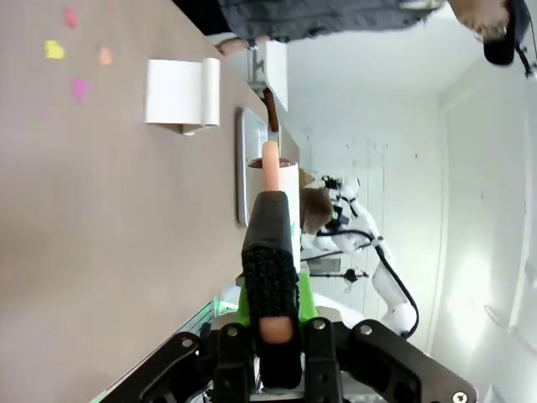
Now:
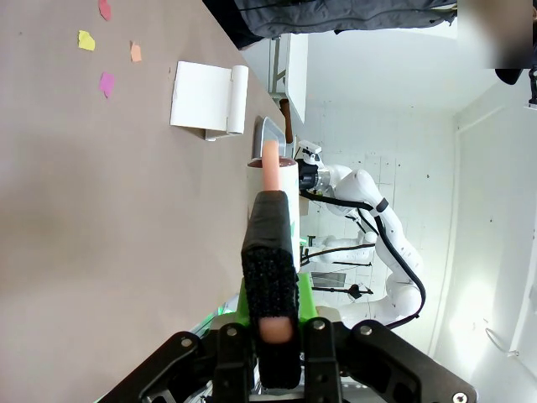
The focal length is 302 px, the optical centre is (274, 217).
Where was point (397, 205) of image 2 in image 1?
[387, 187]
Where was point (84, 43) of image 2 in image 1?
[52, 52]
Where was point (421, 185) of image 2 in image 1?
[410, 166]
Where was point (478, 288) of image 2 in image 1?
[474, 265]
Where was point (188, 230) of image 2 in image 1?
[171, 226]
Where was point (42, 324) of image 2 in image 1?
[32, 328]
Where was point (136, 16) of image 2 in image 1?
[103, 20]
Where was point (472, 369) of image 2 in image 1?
[473, 347]
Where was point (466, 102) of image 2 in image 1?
[450, 80]
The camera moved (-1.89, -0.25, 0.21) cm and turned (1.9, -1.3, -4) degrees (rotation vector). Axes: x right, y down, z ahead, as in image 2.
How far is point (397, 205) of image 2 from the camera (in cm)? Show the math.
Match in image 1: (387, 187)
Lens distortion: too large to triangulate
Estimated depth ≈ 376.7 cm
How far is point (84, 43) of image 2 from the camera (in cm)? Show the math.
Match in image 1: (52, 52)
Lens distortion: too large to triangulate
Estimated depth ≈ 22.6 cm
